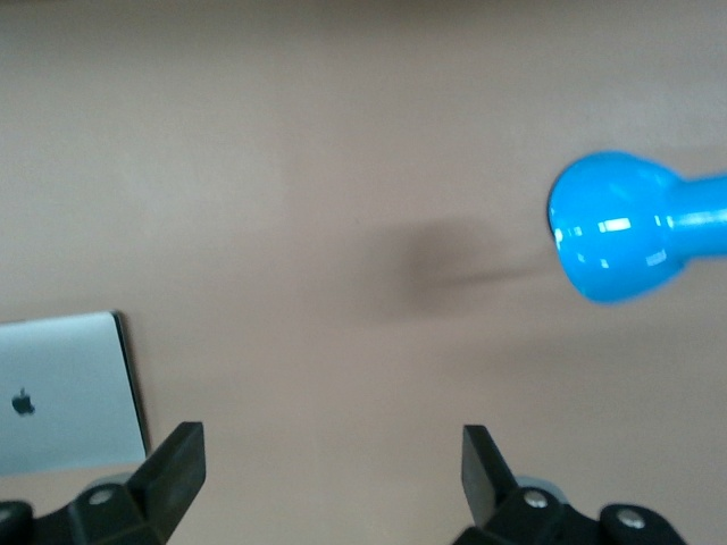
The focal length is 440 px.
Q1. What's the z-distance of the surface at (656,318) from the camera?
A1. Approx. 22.3 in.

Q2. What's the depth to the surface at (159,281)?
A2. Approx. 22.7 in.

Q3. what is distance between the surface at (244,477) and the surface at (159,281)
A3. Approx. 11.6 in.

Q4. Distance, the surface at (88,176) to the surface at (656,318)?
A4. Approx. 29.9 in.

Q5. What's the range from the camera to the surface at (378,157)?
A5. Approx. 21.7 in.

